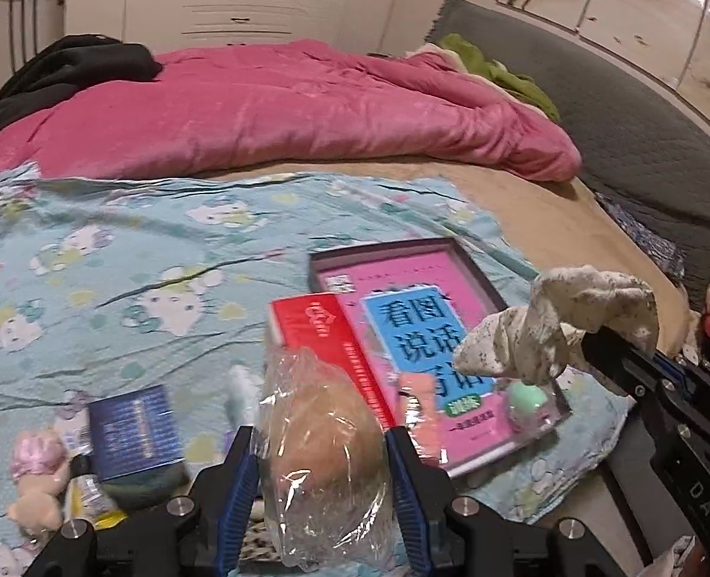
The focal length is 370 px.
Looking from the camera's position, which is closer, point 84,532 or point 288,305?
point 84,532

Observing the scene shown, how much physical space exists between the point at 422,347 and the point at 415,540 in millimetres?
354

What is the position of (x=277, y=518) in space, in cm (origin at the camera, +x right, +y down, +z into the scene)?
(-2.2, 6.5, 8.8)

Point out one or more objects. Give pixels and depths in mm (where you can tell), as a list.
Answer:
- cartoon-cat sheet (90, 283): 363 mm
- clear plastic bag (326, 456)
- dark tray (424, 331): 436 mm
- small pink plush toy (36, 477): 186 mm
- red box (323, 331): 313 mm
- dark blue box (138, 432): 224 mm

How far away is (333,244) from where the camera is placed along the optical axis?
51.8 cm

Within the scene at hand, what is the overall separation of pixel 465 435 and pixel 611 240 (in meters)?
0.98

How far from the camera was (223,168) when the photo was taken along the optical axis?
59.5 centimetres

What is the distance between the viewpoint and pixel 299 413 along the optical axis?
9.9cm

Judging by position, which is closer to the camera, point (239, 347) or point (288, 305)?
point (288, 305)

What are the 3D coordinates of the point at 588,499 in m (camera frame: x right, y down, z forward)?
(0.742, 0.605, 0.819)

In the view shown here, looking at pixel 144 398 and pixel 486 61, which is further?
pixel 486 61

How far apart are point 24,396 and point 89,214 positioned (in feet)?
0.96

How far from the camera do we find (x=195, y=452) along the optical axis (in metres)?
0.29

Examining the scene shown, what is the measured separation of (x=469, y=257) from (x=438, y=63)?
4.763 ft

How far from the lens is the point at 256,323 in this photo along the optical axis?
0.40m

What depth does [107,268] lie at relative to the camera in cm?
38.6

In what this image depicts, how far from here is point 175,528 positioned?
0.194 ft

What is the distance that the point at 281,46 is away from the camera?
4.692ft
